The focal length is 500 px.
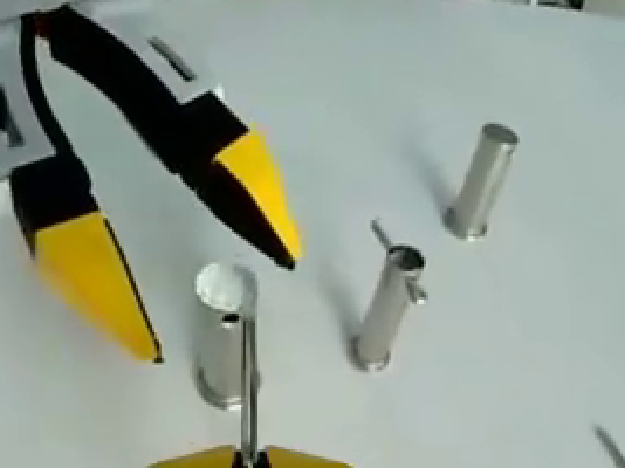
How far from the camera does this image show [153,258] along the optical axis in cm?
23.4

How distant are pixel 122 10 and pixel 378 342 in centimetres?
16.3

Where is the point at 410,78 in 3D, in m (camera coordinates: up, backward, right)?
(0.130, -0.404, 0.086)

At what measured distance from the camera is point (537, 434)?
7.43 inches

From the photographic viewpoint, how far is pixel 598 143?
1.232 feet

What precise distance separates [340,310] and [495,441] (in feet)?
0.301

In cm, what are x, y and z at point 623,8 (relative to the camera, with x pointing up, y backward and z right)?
(137.6, -246.0, 203.9)

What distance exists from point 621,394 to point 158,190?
0.272m

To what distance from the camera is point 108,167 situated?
0.921ft

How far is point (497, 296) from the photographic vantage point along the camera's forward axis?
0.796ft

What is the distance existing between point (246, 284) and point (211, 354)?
3.2 centimetres

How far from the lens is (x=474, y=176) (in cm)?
24.8

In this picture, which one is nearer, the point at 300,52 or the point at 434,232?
the point at 434,232

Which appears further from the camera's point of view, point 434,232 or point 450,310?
point 434,232

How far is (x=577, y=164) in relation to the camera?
13.57 inches

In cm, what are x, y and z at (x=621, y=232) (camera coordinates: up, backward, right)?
(0.1, -29.3, 21.3)

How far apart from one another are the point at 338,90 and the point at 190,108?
0.751 ft

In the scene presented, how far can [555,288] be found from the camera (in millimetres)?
250

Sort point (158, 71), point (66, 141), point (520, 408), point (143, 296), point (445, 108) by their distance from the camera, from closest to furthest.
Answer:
point (66, 141) < point (158, 71) < point (520, 408) < point (143, 296) < point (445, 108)

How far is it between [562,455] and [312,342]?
12.5 centimetres

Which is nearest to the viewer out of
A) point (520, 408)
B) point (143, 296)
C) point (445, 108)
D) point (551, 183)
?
point (520, 408)

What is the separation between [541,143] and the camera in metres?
0.358

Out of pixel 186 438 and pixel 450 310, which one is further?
pixel 450 310
